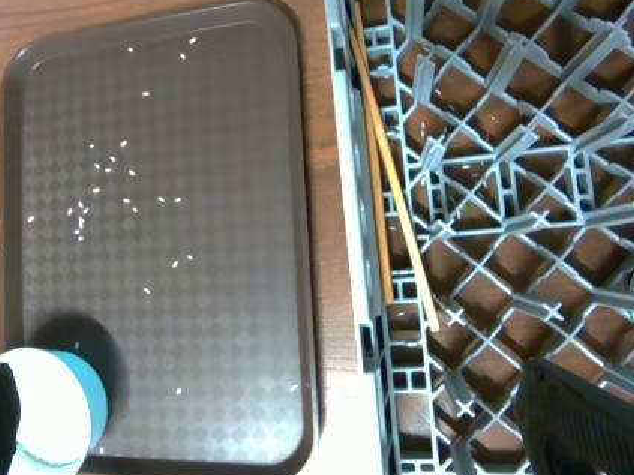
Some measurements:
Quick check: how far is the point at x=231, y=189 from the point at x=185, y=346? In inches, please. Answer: Roughly 5.6 in.
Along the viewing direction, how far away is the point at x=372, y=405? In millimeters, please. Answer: Close to 297 mm.
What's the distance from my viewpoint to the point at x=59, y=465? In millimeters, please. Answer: Looks like 409 mm.
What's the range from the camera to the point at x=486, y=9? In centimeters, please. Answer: 35.7 cm, roughly.
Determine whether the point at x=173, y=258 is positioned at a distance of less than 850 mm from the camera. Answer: yes
